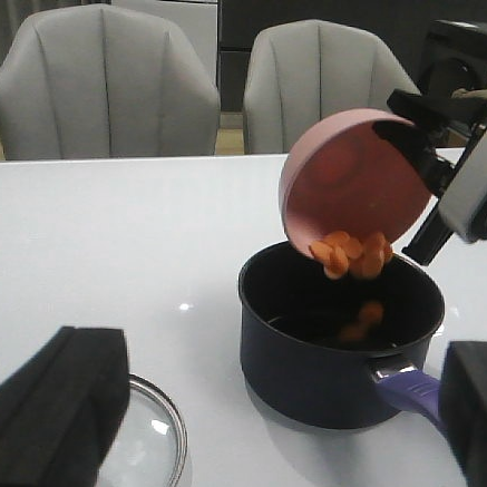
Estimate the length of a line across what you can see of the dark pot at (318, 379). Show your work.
Actual size ≈ 14.3 cm
Edge pixels: (242, 326), (426, 350)
Apparent size = √((426 − 242)² + (350 − 326)²) = 186 px
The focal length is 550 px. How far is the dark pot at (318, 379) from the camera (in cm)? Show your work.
Depth = focal length × actual size ÷ apparent size = 550 × 14.3 ÷ 186 = 42.3 cm
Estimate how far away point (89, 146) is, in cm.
130.6
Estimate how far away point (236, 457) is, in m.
0.403
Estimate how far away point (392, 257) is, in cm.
49.4
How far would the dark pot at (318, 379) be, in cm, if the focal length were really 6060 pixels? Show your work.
Depth = focal length × actual size ÷ apparent size = 6060 × 14.3 ÷ 186 = 465.9 cm
